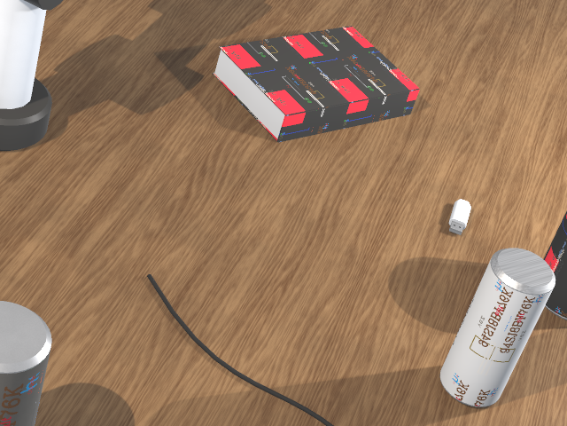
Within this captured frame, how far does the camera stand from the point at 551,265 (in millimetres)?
1269

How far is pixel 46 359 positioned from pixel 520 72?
0.856m

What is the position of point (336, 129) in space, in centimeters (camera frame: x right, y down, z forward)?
(5.3, -8.4, 142.7)

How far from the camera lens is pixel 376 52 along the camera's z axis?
4.931ft

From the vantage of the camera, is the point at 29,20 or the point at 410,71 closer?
the point at 29,20

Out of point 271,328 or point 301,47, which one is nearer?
point 271,328

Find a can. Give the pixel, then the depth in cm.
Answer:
(497,327), 110.3 cm

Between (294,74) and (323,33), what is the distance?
0.099 metres

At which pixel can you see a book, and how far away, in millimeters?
(314, 82), 1424 millimeters

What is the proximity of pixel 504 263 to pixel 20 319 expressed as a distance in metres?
0.382

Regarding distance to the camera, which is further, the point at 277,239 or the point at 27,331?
the point at 277,239

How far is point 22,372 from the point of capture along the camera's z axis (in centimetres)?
90.2

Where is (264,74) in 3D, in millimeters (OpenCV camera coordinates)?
(-19, -138, 1412)

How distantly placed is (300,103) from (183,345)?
0.349 m

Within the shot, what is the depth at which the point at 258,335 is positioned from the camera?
116.1cm

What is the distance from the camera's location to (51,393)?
1054mm

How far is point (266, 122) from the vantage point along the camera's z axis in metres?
1.397

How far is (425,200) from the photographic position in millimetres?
1372

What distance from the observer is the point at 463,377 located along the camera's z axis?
3.745 feet
